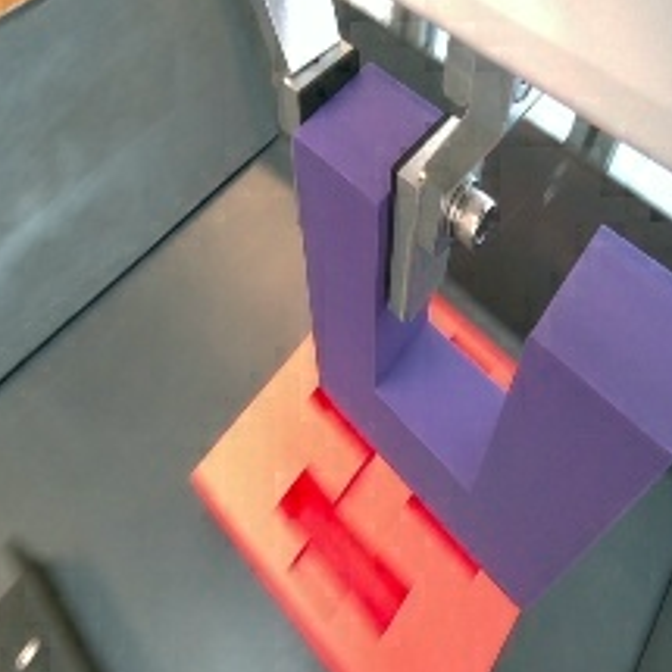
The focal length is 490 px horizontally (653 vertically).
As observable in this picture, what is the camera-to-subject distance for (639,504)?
1.363 ft

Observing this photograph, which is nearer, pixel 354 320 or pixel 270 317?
pixel 354 320

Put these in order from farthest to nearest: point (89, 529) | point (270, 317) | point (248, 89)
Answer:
point (248, 89) > point (270, 317) > point (89, 529)

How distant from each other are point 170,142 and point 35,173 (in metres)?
0.14

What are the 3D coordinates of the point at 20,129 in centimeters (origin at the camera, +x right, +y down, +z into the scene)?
(-31.0, -15.2, 48.0)

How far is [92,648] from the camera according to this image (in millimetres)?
373

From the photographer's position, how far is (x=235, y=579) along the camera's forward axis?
0.39 metres

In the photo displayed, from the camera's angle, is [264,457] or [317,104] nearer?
[317,104]

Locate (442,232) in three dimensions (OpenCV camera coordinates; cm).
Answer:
(2.4, -1.7, 11.0)

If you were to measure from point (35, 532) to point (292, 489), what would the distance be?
0.732 feet

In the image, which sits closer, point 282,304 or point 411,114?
point 411,114

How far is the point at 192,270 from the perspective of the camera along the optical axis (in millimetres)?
529

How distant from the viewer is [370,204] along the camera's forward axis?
0.375ft

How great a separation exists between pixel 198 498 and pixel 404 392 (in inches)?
12.20

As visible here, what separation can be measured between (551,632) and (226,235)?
1.400 ft

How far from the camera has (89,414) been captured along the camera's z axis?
1.504 ft

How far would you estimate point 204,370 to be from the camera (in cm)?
47.6

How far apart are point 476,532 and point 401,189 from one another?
9.4cm

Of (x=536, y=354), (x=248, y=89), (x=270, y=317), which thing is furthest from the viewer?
(x=248, y=89)

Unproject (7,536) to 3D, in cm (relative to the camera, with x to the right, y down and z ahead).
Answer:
(-27.9, 12.8, 41.1)

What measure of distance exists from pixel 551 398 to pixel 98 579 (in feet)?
1.32

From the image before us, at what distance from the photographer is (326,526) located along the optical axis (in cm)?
39.0

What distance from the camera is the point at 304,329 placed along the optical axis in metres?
0.50
